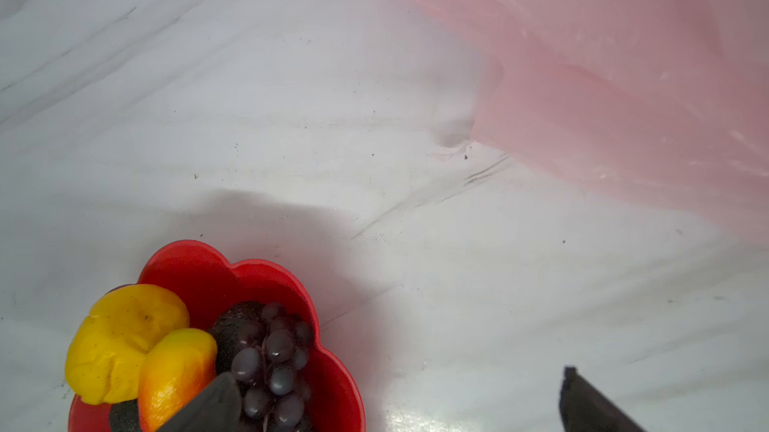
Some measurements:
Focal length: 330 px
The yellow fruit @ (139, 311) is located 23.1 cm from the end effector's fingertips.
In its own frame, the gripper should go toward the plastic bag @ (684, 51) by 20.4 cm right and 7.5 cm up.
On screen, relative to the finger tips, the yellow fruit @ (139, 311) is higher.
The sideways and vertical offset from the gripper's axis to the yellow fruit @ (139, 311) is 18.1 cm left and 8.2 cm down.
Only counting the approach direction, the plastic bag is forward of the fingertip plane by 18.5 cm.
